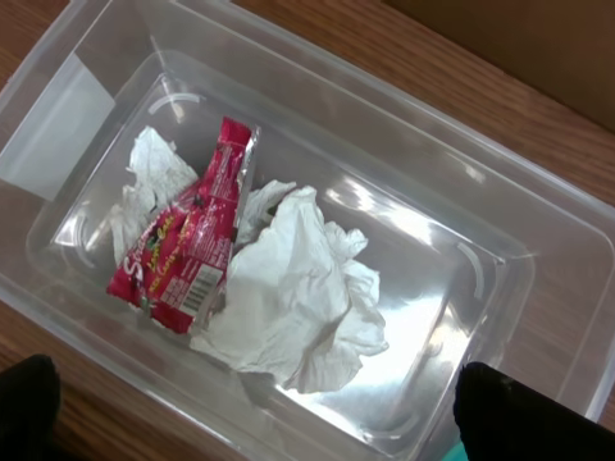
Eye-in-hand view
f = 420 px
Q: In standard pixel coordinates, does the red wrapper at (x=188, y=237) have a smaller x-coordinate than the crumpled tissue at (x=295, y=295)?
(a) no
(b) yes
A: b
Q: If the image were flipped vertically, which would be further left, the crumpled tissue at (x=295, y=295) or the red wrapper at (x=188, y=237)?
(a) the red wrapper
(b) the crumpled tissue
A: a
